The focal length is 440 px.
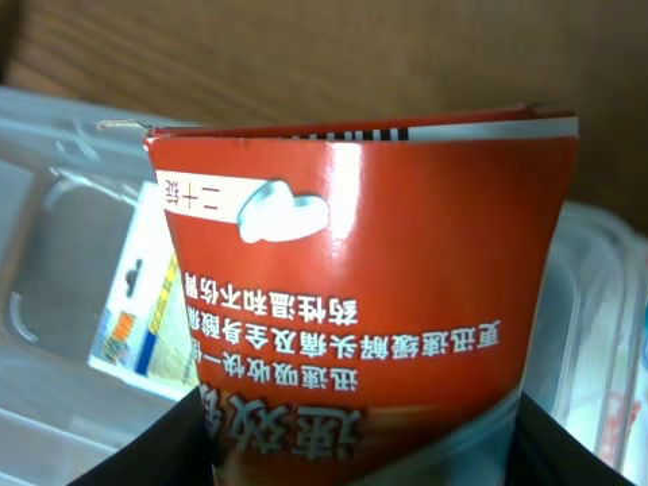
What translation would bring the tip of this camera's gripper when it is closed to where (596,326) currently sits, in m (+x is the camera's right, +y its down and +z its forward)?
(0.116, 0.003, 0.094)

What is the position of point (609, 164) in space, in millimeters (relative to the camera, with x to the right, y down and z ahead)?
(151, -42, 218)

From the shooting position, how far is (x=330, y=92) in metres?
0.26

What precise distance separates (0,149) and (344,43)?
0.23 meters

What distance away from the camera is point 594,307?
192 millimetres

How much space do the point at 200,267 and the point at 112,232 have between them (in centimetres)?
23.4

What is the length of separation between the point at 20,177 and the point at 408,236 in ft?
1.03

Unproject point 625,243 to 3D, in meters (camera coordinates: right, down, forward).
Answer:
(0.141, 0.000, 0.193)

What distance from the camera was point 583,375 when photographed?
0.611ft

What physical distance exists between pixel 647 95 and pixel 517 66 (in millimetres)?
70

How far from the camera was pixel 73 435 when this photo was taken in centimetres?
25.9

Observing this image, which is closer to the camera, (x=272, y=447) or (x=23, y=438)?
(x=272, y=447)

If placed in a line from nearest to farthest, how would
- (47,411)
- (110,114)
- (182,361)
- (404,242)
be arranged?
(404,242), (182,361), (47,411), (110,114)

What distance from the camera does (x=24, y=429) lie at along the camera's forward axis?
266 millimetres

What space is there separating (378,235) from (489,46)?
0.23 m

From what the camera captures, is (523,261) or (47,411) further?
(47,411)

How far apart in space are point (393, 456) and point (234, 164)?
0.158 feet

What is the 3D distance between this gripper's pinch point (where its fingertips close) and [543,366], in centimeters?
14.2

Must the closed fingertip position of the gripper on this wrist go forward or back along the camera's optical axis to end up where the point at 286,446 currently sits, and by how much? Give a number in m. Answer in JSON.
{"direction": "back", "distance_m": 0.028}

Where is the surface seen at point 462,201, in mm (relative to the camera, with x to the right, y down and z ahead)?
(18, -5, 56)

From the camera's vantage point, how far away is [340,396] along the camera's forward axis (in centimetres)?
6.3

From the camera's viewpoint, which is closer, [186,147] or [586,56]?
[186,147]

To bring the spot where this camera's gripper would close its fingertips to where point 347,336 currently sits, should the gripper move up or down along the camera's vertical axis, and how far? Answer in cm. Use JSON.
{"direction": "up", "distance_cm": 2.1}

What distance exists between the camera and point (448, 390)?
0.206 ft

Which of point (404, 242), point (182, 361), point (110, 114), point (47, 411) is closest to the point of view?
point (404, 242)

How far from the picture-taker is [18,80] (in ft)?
1.01

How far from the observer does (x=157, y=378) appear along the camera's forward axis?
0.741 feet
